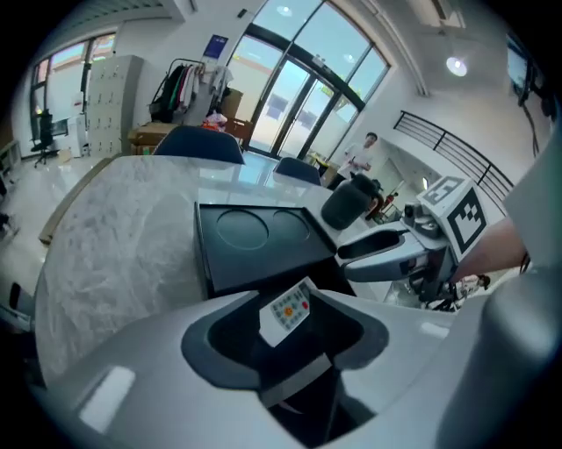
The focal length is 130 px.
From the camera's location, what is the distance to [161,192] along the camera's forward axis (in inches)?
9.92

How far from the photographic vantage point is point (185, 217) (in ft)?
0.793

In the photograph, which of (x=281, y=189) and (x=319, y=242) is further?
(x=281, y=189)

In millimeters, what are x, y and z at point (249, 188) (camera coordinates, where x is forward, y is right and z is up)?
(426, -108, 120)

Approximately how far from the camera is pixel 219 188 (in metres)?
0.355

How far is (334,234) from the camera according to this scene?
44.8 centimetres

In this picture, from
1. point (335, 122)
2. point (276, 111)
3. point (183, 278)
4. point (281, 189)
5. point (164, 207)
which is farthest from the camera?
point (335, 122)

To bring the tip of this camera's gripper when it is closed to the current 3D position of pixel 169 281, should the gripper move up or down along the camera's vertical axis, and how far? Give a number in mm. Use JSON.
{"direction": "down", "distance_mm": 31}

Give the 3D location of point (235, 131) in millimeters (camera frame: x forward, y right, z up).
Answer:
(2066, -853, 1695)

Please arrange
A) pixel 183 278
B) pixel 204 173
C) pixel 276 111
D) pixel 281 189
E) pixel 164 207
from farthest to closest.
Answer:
pixel 276 111 > pixel 281 189 > pixel 204 173 > pixel 164 207 > pixel 183 278

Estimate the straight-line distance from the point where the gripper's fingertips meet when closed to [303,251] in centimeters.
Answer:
11.3

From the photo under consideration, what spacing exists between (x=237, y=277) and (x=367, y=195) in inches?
17.23

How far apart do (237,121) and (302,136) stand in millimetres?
1722

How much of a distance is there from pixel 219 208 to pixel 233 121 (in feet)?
8.529

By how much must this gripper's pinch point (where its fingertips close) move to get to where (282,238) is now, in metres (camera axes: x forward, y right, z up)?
(0.108, -0.008, 0.028)

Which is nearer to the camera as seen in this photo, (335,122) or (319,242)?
(319,242)

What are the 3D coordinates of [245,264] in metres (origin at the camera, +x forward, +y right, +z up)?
(0.157, -0.046, -0.050)

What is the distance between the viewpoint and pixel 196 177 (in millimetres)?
346

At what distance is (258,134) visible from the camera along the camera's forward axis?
8.893ft

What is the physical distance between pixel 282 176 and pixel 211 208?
0.494 m

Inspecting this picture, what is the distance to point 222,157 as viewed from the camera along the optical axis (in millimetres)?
489

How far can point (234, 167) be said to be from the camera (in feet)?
1.598

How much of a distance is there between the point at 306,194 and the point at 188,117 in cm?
264.9

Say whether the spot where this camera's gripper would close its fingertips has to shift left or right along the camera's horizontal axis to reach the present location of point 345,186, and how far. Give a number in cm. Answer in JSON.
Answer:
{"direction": "right", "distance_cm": 20.3}

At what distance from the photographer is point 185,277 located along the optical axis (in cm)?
16.8

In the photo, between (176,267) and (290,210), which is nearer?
(176,267)

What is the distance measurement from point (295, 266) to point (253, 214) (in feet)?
0.368
